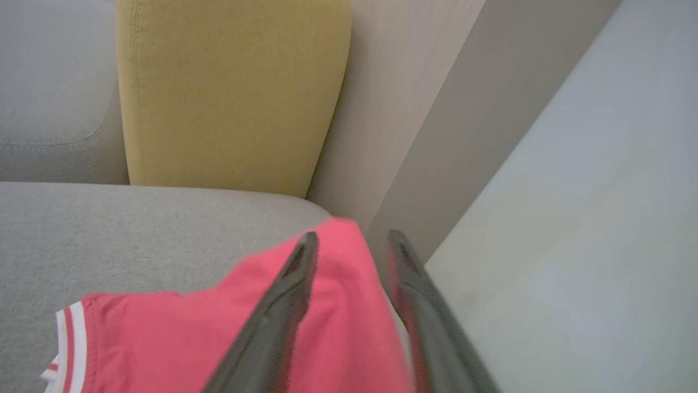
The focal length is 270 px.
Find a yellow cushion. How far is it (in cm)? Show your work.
Pixel: (229, 93)
Endpoints: (120, 99), (338, 99)
Size in pixels = 338 − 120 = 218 px
Physical size ≈ 29.8 cm
Depth = focal length × physical size ÷ size in pixels = 270 × 29.8 ÷ 218 = 36.9 cm
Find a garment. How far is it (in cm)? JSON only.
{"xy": [164, 339], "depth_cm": 17.6}
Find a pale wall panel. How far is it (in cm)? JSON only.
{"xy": [414, 109], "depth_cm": 32.4}
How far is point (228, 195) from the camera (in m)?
0.38
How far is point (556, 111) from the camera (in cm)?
38.1
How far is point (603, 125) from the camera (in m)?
0.34
